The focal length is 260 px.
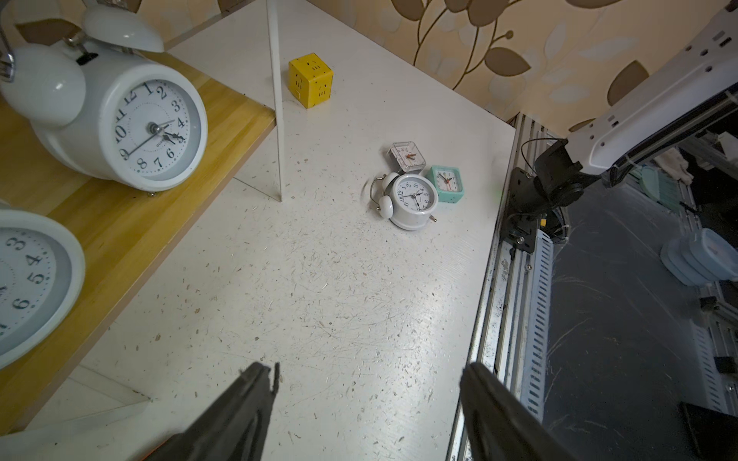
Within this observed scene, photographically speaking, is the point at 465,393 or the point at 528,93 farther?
the point at 528,93

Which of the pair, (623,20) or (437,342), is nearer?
(437,342)

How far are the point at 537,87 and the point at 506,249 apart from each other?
17.48 inches

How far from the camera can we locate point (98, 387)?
0.27 meters

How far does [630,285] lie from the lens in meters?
0.53

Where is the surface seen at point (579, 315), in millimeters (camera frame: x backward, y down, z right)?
(-463, 145, 383)

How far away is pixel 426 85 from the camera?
64.0 centimetres

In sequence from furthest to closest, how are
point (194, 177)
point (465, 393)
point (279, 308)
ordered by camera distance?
point (279, 308)
point (194, 177)
point (465, 393)

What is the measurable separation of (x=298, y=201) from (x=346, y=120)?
0.21 meters

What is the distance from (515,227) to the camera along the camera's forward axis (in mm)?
499

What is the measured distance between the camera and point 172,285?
322mm

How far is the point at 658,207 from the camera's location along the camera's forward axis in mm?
680

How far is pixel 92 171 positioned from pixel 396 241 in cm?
35.5

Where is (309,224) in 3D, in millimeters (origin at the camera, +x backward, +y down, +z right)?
(-405, -9, -91)

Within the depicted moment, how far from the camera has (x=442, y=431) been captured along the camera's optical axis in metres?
0.33

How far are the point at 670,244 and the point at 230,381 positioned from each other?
91.7cm

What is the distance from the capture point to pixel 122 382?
0.897 feet

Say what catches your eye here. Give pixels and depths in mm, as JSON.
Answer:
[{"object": "yellow cube", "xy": [310, 80], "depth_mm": 457}]
